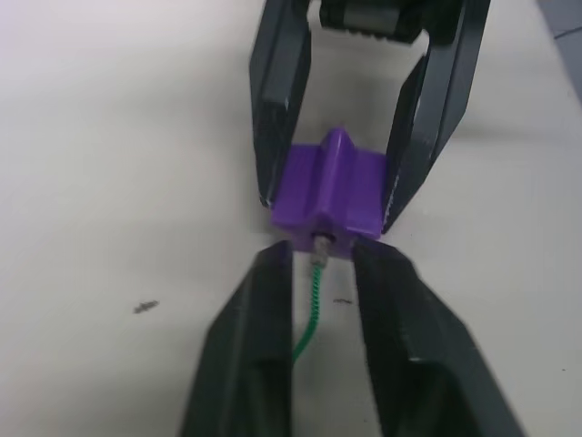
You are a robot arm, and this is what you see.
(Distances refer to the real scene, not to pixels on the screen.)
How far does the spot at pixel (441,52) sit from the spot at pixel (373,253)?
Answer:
5.9 cm
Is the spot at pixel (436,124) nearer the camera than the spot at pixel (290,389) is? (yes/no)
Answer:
no
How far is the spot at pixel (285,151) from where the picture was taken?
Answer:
10.5 cm
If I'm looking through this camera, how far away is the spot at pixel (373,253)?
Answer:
8.2 cm
